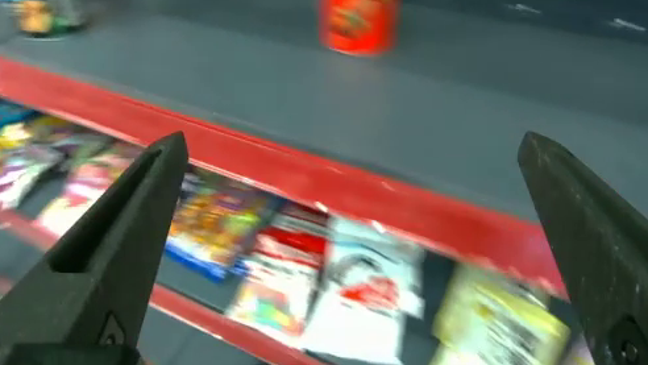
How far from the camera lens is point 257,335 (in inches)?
26.67

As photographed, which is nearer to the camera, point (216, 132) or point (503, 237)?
point (503, 237)

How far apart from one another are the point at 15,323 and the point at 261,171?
288 mm

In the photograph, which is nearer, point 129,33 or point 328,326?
point 129,33

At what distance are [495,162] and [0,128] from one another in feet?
3.609

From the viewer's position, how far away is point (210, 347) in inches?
42.24

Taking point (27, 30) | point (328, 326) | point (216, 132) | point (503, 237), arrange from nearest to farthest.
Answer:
point (503, 237)
point (216, 132)
point (27, 30)
point (328, 326)

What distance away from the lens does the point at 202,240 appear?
2.469 feet

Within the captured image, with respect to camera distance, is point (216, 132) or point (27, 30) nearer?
point (216, 132)

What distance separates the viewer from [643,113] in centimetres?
37.6

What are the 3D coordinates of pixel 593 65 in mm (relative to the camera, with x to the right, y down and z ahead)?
(267, -116, 433)

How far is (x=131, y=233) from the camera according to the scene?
3.60 inches

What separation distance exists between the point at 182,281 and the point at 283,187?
18.08 inches

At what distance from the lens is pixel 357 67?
0.422m

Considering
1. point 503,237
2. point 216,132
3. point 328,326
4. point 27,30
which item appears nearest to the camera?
point 503,237

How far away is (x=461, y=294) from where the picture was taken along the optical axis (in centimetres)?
69.6

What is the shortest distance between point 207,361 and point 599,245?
1100mm

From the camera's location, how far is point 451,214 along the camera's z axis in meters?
0.304

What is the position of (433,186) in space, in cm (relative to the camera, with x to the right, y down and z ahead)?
(7.7, 0.3, 30.9)

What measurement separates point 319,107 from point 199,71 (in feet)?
0.428

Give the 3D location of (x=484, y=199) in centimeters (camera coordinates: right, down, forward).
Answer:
(10.8, 1.2, 29.9)

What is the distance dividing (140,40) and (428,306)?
557 millimetres

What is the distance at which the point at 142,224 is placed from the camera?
0.097 m
